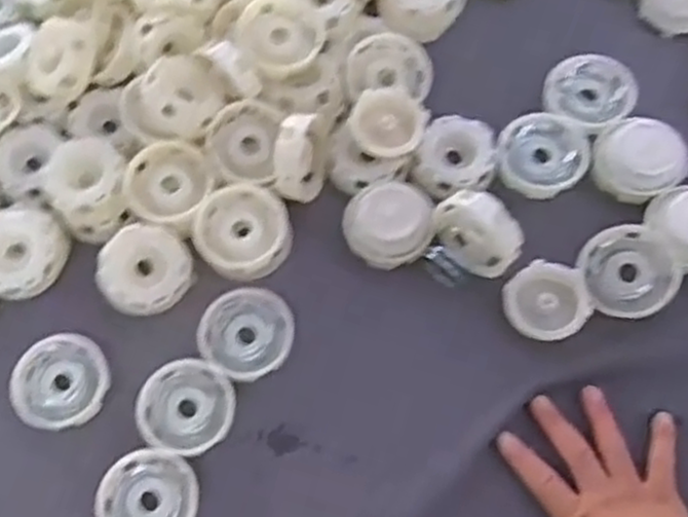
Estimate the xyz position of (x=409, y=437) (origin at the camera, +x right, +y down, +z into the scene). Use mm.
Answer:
(42, 115, 506)

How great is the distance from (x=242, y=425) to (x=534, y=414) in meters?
0.19

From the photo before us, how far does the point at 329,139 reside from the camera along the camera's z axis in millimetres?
577

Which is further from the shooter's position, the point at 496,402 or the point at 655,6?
the point at 655,6

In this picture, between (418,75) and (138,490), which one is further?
(418,75)

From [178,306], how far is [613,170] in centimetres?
31.7

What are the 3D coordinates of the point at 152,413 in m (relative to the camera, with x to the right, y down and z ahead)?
(-0.126, 0.102, 0.511)

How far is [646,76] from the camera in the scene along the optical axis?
2.001ft

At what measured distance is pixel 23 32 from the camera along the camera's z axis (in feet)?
2.00

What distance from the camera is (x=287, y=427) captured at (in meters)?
0.52

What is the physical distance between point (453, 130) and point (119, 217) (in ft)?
0.81

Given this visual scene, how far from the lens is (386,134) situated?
56.0cm

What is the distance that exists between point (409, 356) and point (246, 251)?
0.426 ft

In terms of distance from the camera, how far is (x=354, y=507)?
500 mm

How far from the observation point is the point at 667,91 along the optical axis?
1.966ft

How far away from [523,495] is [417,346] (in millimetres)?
113

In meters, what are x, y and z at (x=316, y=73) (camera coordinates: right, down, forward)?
(-0.020, -0.135, 0.577)

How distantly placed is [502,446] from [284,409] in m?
0.14

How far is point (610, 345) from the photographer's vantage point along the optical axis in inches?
20.15

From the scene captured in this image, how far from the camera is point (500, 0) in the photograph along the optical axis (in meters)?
0.64
